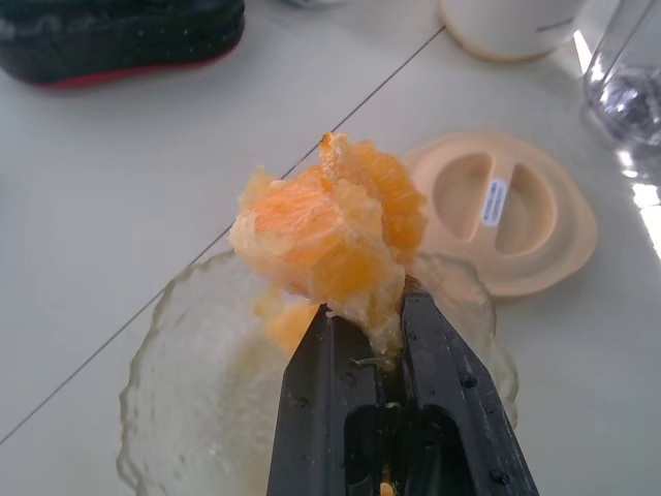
Does pixel column 298, row 212 lie beyond 5.3 cm of the camera?
yes

Along the viewing direction, how far away is pixel column 642, row 102 (centimeters)?
33.7

Pixel column 499, row 197 or pixel column 549, row 32, which one's closer?
pixel column 499, row 197

What's the distance to pixel column 419, row 29 from the camera position (centimeters)?
37.7

